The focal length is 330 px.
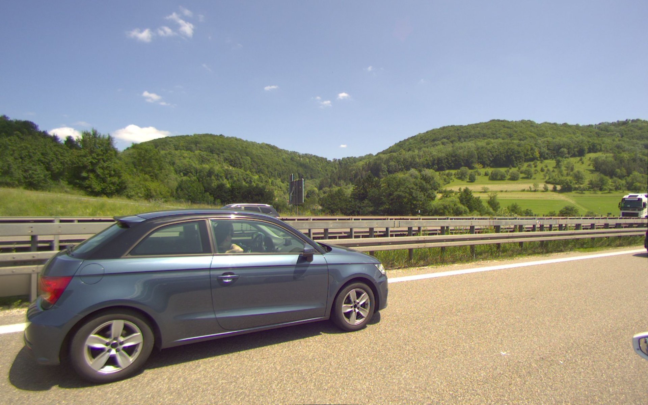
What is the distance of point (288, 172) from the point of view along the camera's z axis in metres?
30.9

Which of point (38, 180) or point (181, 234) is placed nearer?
point (181, 234)

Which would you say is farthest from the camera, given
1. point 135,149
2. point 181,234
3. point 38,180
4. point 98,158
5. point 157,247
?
point 135,149

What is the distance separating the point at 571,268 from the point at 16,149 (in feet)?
199

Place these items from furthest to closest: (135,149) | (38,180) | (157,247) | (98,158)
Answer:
(135,149) > (98,158) > (38,180) > (157,247)

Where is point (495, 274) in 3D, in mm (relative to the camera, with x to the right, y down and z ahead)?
(3722, 1478, 7310)

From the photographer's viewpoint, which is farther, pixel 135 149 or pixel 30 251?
pixel 135 149

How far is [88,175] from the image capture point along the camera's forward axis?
5071cm

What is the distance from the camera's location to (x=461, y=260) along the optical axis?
9701 mm

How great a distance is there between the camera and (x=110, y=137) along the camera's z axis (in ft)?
173

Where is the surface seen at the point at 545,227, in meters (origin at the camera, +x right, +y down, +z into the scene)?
(9.62, 0.95, 14.60)

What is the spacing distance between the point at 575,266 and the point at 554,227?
24.0ft

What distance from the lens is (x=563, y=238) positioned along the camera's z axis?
44.8ft

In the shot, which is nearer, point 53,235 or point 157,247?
point 53,235

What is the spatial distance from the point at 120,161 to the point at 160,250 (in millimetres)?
58711

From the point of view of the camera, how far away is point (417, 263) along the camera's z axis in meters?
9.19

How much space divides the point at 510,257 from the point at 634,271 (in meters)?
2.66

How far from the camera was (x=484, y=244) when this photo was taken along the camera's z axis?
11.1 metres

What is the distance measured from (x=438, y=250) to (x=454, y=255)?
26.8 inches

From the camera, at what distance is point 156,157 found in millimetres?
63965

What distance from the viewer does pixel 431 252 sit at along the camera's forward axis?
9537mm

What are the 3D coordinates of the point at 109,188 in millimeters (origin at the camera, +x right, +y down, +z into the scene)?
(-33666, -2450, 51468)

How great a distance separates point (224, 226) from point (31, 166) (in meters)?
56.4
